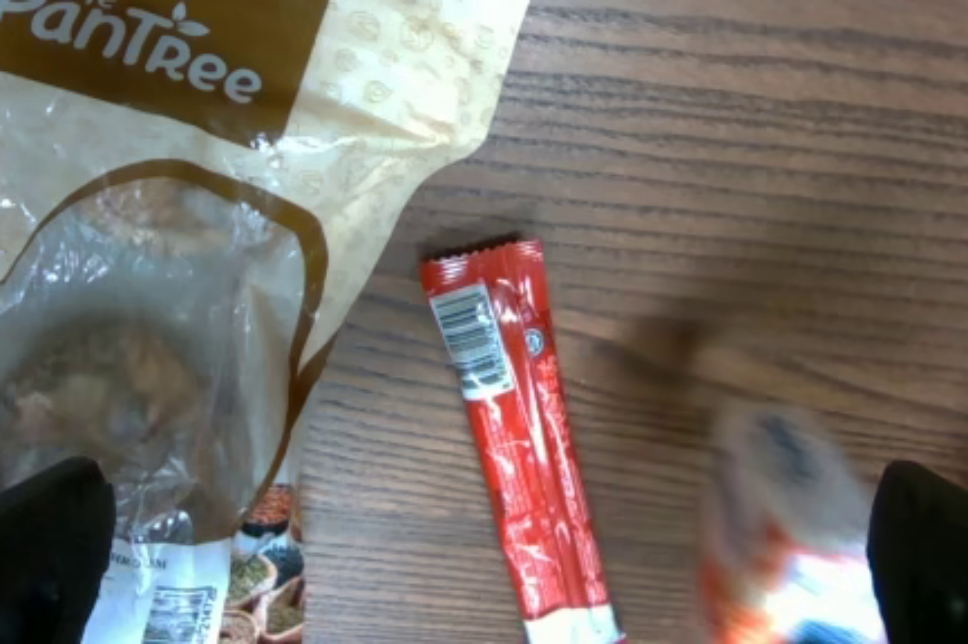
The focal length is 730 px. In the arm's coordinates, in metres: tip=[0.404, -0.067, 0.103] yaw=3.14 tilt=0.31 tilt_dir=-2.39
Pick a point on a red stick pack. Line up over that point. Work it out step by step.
Red stick pack: pixel (488, 294)
Spot straight below the gripper: (386, 271)
Error right in the picture ≈ 0.027 m
Error up in the picture ≈ -0.006 m
Picture right, in the arm's axes = (cos(yaw), sin(yaw)) = (cos(3.14), sin(3.14)) = (-1.000, 0.002)
Picture up, in the arm's axes = (-sin(yaw), cos(yaw)) = (-0.002, -1.000)
Move = error right × picture right + error up × picture up = 0.027 × (-1.000, 0.002) + (-0.006) × (-0.002, -1.000) = (-0.027, 0.006) m
Goal = tip + move = (0.404, -0.067) + (-0.027, 0.006) = (0.377, -0.061) m
Length of the move = √((-0.027)² + 0.006²) = 0.028 m
Lined up before moving (within 0.02 m)? 0.028 ≥ 0.02, so no
